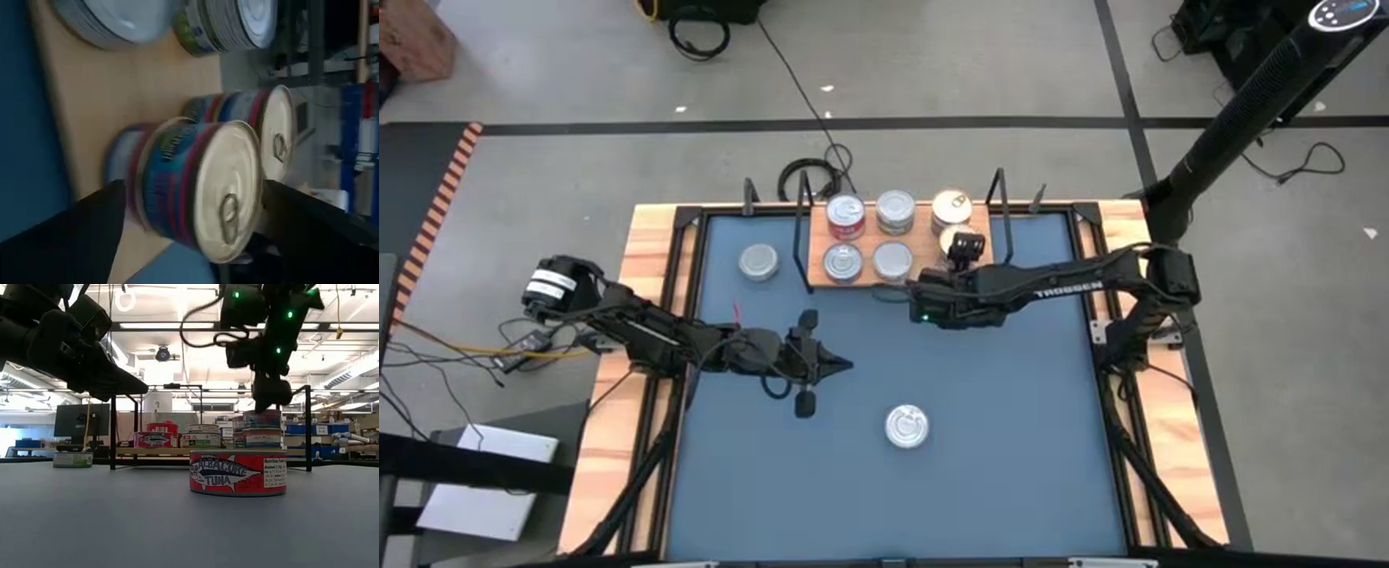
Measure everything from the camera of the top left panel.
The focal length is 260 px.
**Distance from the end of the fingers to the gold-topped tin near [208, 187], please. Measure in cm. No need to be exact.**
3 cm

